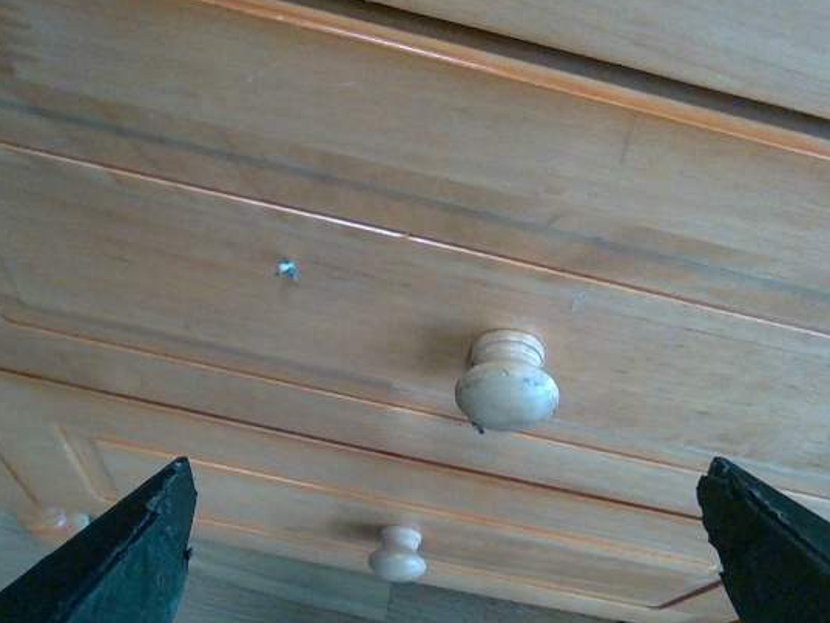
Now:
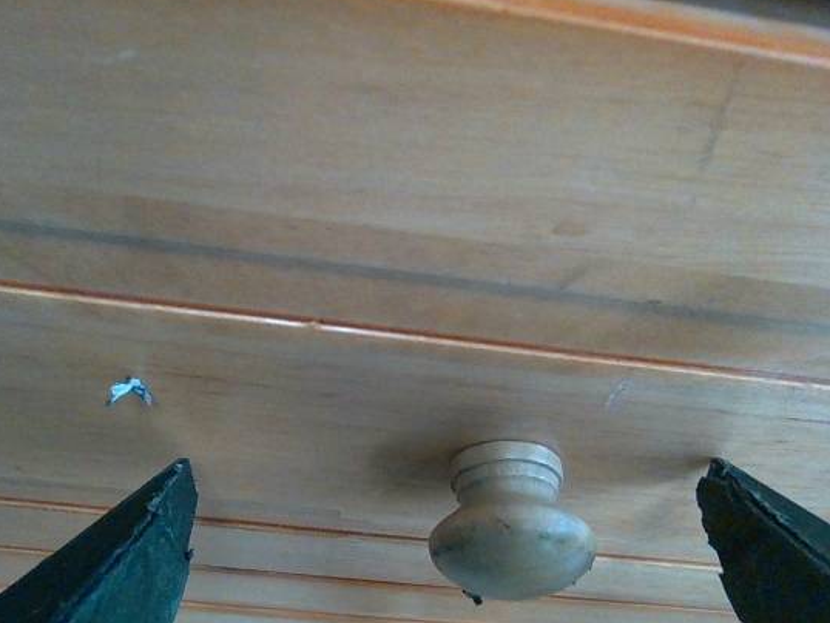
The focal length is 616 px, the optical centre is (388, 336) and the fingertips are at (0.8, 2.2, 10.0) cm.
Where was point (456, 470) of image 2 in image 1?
[476, 348]
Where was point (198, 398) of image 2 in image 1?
[324, 281]
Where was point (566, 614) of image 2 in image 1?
[544, 507]
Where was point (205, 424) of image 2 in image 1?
[323, 301]
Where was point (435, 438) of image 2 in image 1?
[466, 324]
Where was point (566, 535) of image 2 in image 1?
[540, 381]
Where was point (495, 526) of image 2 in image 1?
[498, 370]
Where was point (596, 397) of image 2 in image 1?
[566, 301]
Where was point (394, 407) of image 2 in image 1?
[443, 298]
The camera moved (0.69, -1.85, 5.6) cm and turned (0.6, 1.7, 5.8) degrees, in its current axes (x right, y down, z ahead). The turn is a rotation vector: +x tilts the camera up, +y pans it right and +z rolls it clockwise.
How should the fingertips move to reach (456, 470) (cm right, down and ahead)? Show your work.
Same point in image 1: (476, 348)
Lens distortion: small
Without the rotation = (476, 348) rotated by (-0.6, -1.7, -5.8) degrees = (459, 346)
Disparity in y = 346 − 470 = -124 px
Pixels from centre = 346 − 336 = 10 px
Depth = (focal length × move down − pixels from centre × move ahead) / disparity = (616 × (-1.85) − 10 × 5.6) / (-124) = (-1139.6 − 56) / (-124) = -1195.6 / (-124) = 9.6 cm
Right of the camera = (x − centre x) × depth / focal length = (456 − 388) × 9.6 / 616 = 1.1 cm
Down from the camera = (y − centre y) × depth / focal length = (470 − 336) × 9.6 / 616 = 2.1 cm
Offset = (right, down, depth) − fingertips = (1.1, 2.1, 9.6) − (0.8, 2.2, 10.0) = (0.3, -0.1, -0.4) cm
If I closed now, would that point be between the fingertips? yes
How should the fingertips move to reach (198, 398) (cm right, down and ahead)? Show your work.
Same point in image 1: (324, 281)
Lens distortion: small
Without the rotation = (324, 281) rotated by (-0.6, -1.7, -5.8) degrees = (301, 295)
Disparity in x = 301 − 198 = 103 px
Pixels from centre = 301 − 388 = -87 px
Depth = (focal length × move right − pixels from centre × move ahead) / disparity = (616 × 0.69 − (-87) × 5.6) / 103 = (425.04 − (-487.2)) / 103 = 912.24 / 103 = 8.9 cm
Right of the camera = (x − centre x) × depth / focal length = (198 − 388) × 8.9 / 616 = -2.7 cm
Down from the camera = (y − centre y) × depth / focal length = (398 − 336) × 8.9 / 616 = 0.9 cm
Offset = (right, down, depth) − fingertips = (-2.7, 0.9, 8.9) − (0.8, 2.2, 10.0) = (-3.5, -1.3, -1.1) cm
If I closed now, would that point be between the fingertips? maybe
